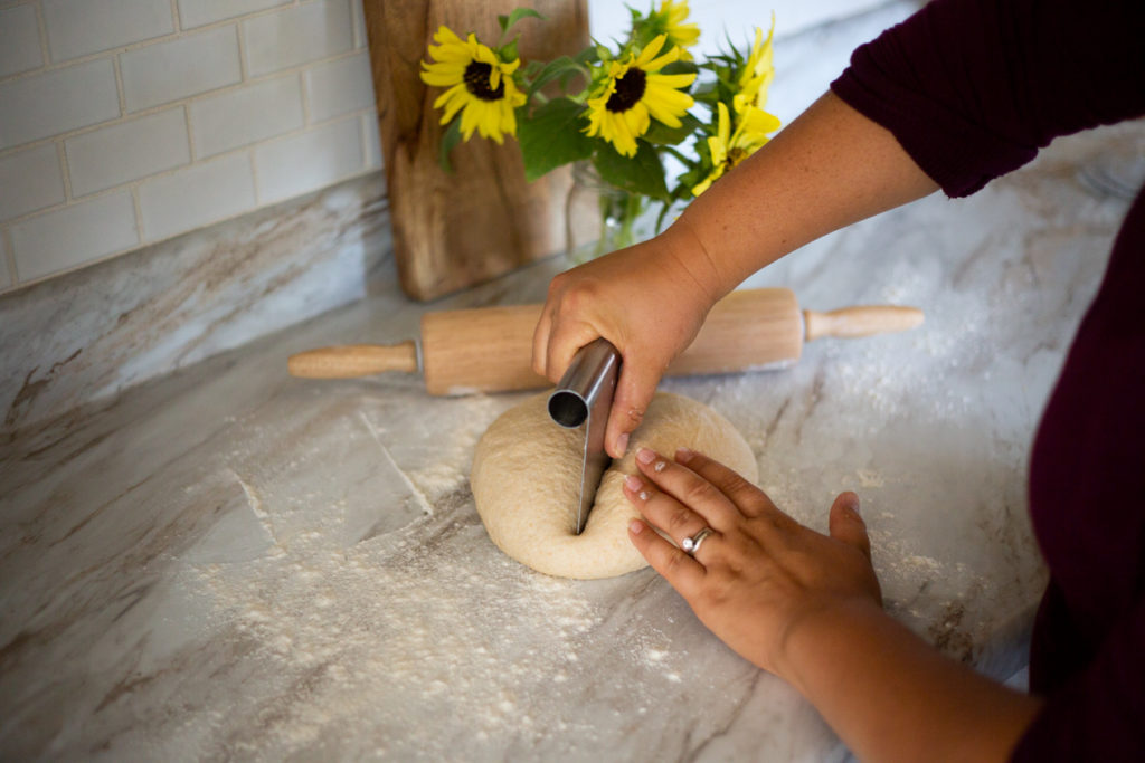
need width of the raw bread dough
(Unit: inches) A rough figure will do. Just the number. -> 6
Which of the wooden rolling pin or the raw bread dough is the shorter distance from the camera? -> raw bread dough
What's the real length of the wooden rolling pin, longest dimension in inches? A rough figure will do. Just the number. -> 18
